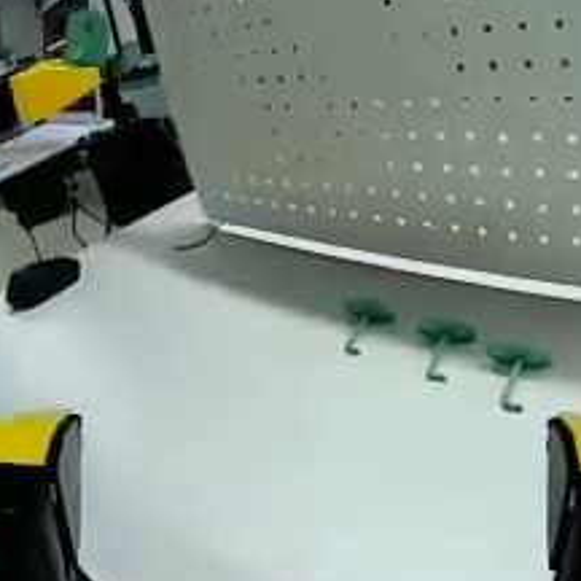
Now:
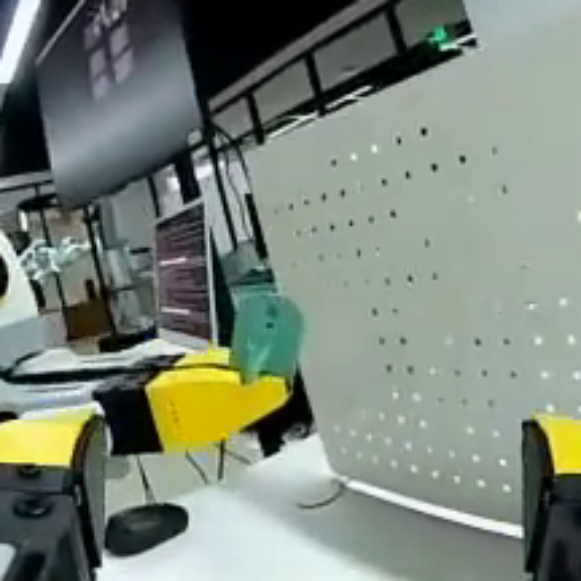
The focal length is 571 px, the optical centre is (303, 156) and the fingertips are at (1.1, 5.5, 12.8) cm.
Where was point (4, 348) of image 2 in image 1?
out of view
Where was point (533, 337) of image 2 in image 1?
[402, 100]
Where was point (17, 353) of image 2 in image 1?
out of view
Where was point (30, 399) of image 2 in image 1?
out of view
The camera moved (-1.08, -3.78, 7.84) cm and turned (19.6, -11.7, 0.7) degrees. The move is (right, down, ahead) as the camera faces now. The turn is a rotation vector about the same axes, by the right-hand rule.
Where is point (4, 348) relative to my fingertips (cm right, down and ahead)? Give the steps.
Match in image 1: out of view, so can't triangulate
Depth by eye: about 21.3 cm
Right of the camera: about -13.0 cm
Down from the camera: about 8.3 cm
Offset = (right, down, depth) - fingertips = (-13.0, 8.3, 21.3) - (1.1, 5.5, 12.8) = (-14.1, 2.8, 8.5) cm
Between the fingers? no
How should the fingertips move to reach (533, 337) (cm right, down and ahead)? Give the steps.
Match in image 1: (402, 100)
Lens distortion: too large to triangulate
Depth by eye: about 34.1 cm
Right of the camera: about 15.2 cm
Down from the camera: about 11.9 cm
Offset = (right, down, depth) - fingertips = (15.2, 11.9, 34.1) - (1.1, 5.5, 12.8) = (14.1, 6.4, 21.3) cm
Between the fingers? no
